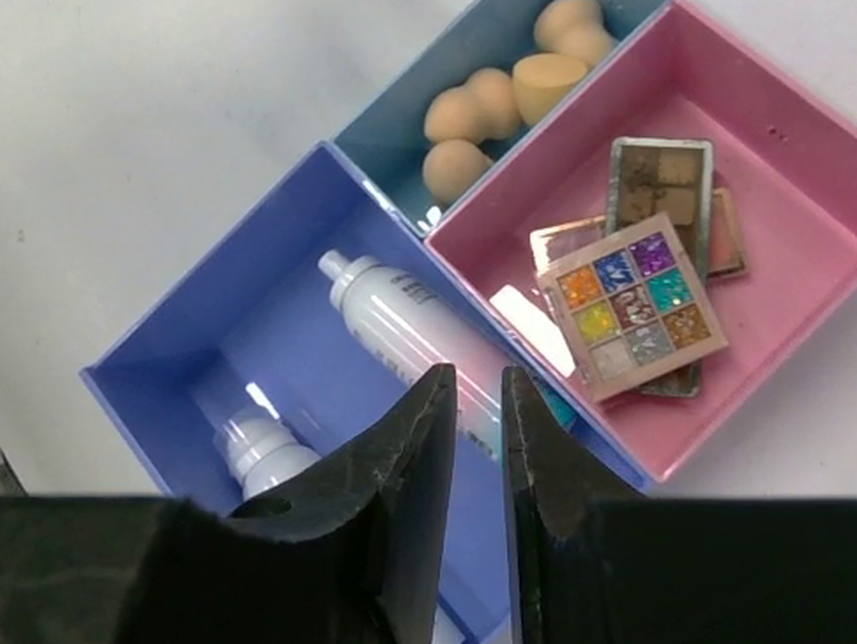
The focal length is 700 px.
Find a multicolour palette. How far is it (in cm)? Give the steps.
Pixel: (626, 294)
Endpoints: (600, 241), (662, 374)
Size in pixels = sqrt((662 - 600)^2 + (374 - 241)^2) = 147 px
Actual size ≈ 7.0 cm
Distance from the camera = focal length * actual size / size in pixels = 700 * 7.0 / 147 = 33.3 cm
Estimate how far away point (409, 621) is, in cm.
8.6
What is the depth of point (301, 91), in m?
0.435
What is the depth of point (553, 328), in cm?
36.9
